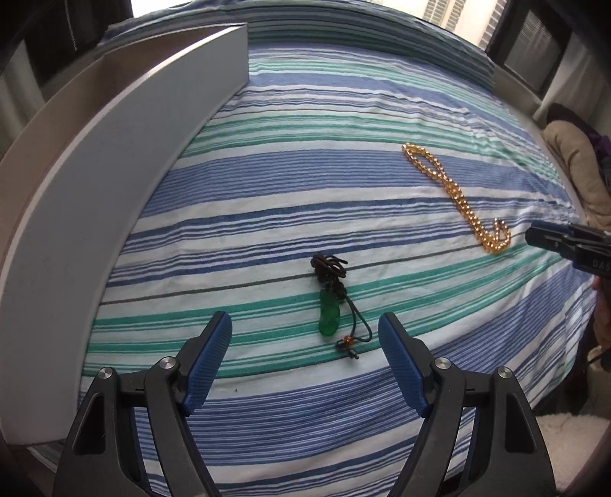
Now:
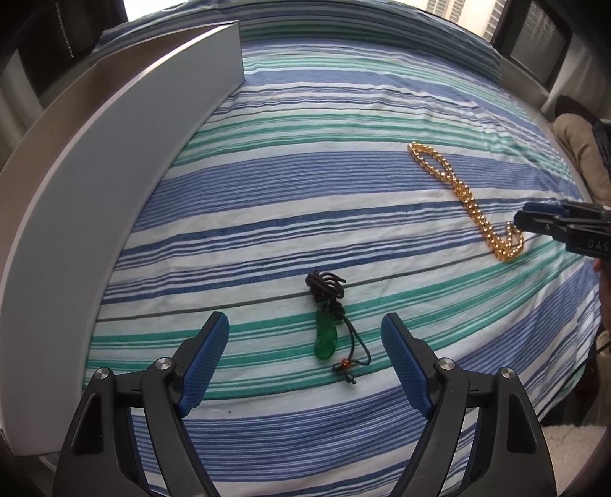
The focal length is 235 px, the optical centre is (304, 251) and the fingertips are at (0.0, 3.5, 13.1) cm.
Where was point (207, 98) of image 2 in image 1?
[214, 96]
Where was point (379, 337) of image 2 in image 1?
[377, 319]
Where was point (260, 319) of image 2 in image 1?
[267, 298]
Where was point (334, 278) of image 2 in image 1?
[337, 260]
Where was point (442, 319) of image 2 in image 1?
[435, 302]
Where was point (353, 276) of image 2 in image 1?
[353, 260]
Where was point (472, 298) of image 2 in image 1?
[463, 285]
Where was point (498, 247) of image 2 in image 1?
[486, 240]
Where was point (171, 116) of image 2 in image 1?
[182, 110]
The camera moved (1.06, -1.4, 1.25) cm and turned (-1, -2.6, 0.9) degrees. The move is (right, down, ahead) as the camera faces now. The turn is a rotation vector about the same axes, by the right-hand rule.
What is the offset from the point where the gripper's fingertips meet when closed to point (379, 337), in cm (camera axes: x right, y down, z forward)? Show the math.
Same point in image 1: (377, 319)
Lens distortion: too large to triangulate
Depth ≈ 14.3 cm
Right of the camera ≈ 5.0 cm
Down from the camera ≈ 5.7 cm
Offset = (right, down, depth) − fingertips = (5.0, 5.7, 14.3) − (0.0, 3.5, 13.1) = (5.0, 2.2, 1.2) cm
Between the fingers? no
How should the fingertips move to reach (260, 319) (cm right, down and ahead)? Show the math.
Same point in image 1: (267, 298)
Lens distortion: small
Without the rotation = (267, 298) rotated by (1, 2.6, -0.9) degrees = (279, 294)
Shift in y = 294 − 319 = -25 px
Pixels from centre = 294 − 251 = 43 px
Depth = (focal length × move down − pixels from centre × move ahead) / shift = (235 × (-1.4) − 43 × 1.25) / (-25) = (-329 − 53.75) / (-25) = -382.75 / (-25) = 15.3 cm
Right of the camera ≈ -3.0 cm
Down from the camera ≈ 4.6 cm
Offset = (right, down, depth) − fingertips = (-3.0, 4.6, 15.3) − (0.0, 3.5, 13.1) = (-3.0, 1.1, 2.2) cm
Between the fingers? no
